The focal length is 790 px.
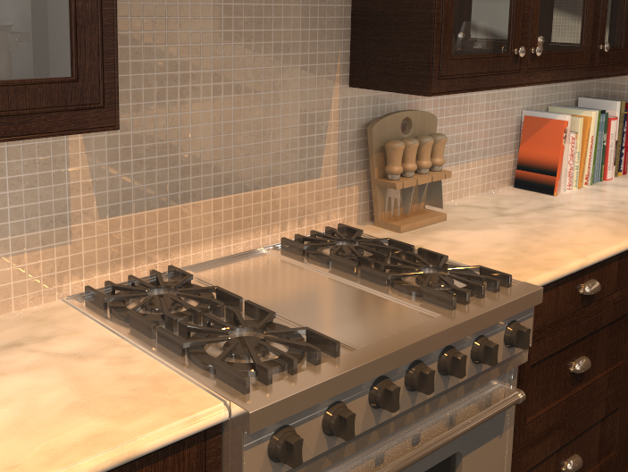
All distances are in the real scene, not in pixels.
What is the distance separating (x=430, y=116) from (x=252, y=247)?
2.45 ft

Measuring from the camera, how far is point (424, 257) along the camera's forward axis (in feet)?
6.96

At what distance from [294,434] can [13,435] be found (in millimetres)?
461

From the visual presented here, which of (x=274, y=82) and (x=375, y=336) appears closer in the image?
(x=375, y=336)

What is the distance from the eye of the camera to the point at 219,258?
2.07 m

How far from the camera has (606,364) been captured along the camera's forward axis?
2.48 m

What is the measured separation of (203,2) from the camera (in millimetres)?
1874

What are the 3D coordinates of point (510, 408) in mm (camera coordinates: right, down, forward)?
(490, 426, 2056)

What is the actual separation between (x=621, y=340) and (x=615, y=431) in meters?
0.31

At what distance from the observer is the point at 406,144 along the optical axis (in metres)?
2.35

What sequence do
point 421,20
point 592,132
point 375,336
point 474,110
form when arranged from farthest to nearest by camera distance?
point 592,132
point 474,110
point 421,20
point 375,336

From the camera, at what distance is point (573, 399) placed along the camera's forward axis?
7.68ft

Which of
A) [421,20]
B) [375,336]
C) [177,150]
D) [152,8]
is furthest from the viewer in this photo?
[421,20]

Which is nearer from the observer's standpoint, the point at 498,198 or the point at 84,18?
the point at 84,18

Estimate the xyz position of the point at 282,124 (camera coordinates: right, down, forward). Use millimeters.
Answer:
(-86, -305, 2147)

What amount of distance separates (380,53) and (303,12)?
0.82 feet

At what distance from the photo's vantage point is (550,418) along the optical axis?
2267 mm

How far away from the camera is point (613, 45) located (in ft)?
9.01

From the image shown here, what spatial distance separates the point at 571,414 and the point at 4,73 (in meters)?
1.81

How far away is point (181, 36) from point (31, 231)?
57cm

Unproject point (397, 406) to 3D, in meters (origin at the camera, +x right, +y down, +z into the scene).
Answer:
(0.16, 0.32, 1.58)

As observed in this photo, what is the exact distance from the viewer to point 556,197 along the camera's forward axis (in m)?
2.86

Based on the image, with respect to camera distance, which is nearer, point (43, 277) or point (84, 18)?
point (84, 18)
